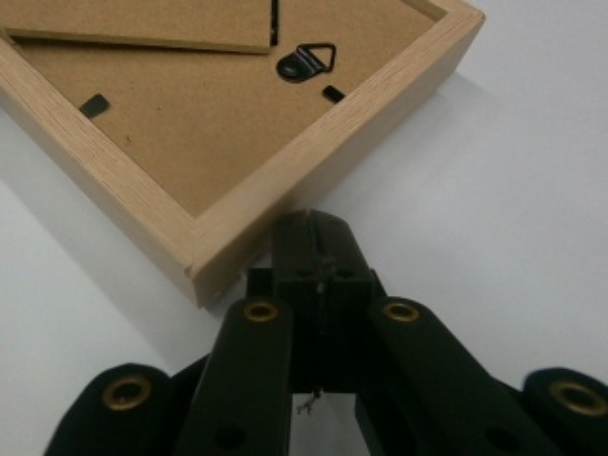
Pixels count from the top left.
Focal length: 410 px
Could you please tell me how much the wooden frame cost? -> I'm afraid the photo can't show how much the frame cost.
If I drew a straight line from point 247,38 to the folded stand at 139,25, how long would it be? Reply in plain English. -> approx 30 mm
What's the range from the camera to the folded stand at 139,25? Reply in plain English. -> Maybe 109 mm.
How far does point 247,38 lie from the point of view of this shot? Reply in plain English. -> Point 247,38 sits about 113 mm away.
Does point 265,314 lie beyond 200 mm of the camera? Reply YES or NO. -> NO.
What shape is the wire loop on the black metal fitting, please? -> Roughly triangular.
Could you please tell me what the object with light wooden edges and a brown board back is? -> A picture frame, seen from behind.
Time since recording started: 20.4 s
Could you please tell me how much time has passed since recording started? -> 20.4 s
